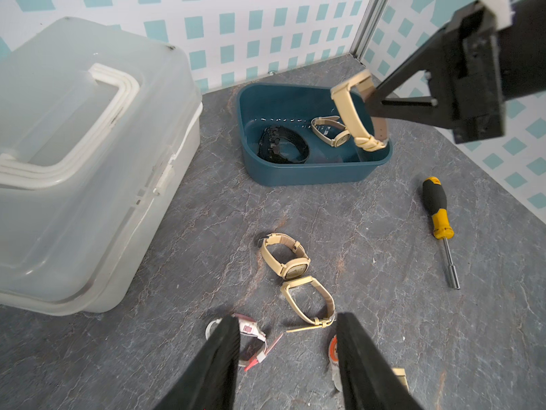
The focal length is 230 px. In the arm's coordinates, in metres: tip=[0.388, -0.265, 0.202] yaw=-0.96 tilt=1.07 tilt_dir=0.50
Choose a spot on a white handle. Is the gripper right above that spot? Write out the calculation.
White handle: at (21, 169)
Spot straight below the gripper: (250, 350)
Error right in the picture ≈ -0.181 m
Error up in the picture ≈ 0.096 m
Picture right, in the arm's axes = (cos(yaw), sin(yaw)) = (cos(-0.96), sin(-0.96)) = (0.574, -0.819)
Picture up, in the arm's axes = (-sin(yaw), cos(yaw)) = (0.819, 0.574)
Move = error right × picture right + error up × picture up = -0.181 × (0.574, -0.819) + 0.096 × (0.819, 0.574) = (-0.025, 0.203) m
New position = tip + move = (0.388, -0.265) + (-0.025, 0.203) = (0.363, -0.062) m
Distance to move = √((-0.025)² + 0.203²) = 0.205 m
Lined up (within 0.02 m)? 0.205 ≥ 0.02, so no
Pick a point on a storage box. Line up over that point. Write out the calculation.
Storage box: at (78, 127)
Spot straight below the gripper: (250, 350)
Error right in the picture ≈ -0.168 m
Error up in the picture ≈ 0.144 m
Picture right, in the arm's axes = (cos(yaw), sin(yaw)) = (cos(-0.96), sin(-0.96)) = (0.574, -0.819)
Picture up, in the arm's axes = (-sin(yaw), cos(yaw)) = (0.819, 0.574)
Move = error right × picture right + error up × picture up = -0.168 × (0.574, -0.819) + 0.144 × (0.819, 0.574) = (0.022, 0.220) m
New position = tip + move = (0.388, -0.265) + (0.022, 0.220) = (0.410, -0.045) m
Distance to move = √(0.022² + 0.220²) = 0.221 m
Already lined up (within 0.02 m)? 0.221 ≥ 0.02, so no
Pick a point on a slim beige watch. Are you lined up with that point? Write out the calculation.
Slim beige watch: at (330, 121)
Spot straight below the gripper: (250, 350)
Error right in the picture ≈ 0.119 m
Error up in the picture ≈ 0.341 m
Picture right, in the arm's axes = (cos(yaw), sin(yaw)) = (cos(-0.96), sin(-0.96)) = (0.574, -0.819)
Picture up, in the arm's axes = (-sin(yaw), cos(yaw)) = (0.819, 0.574)
Move = error right × picture right + error up × picture up = 0.119 × (0.574, -0.819) + 0.341 × (0.819, 0.574) = (0.348, 0.098) m
New position = tip + move = (0.388, -0.265) + (0.348, 0.098) = (0.736, -0.167) m
Distance to move = √(0.348² + 0.098²) = 0.362 m
Lined up (within 0.02 m)? 0.362 ≥ 0.02, so no
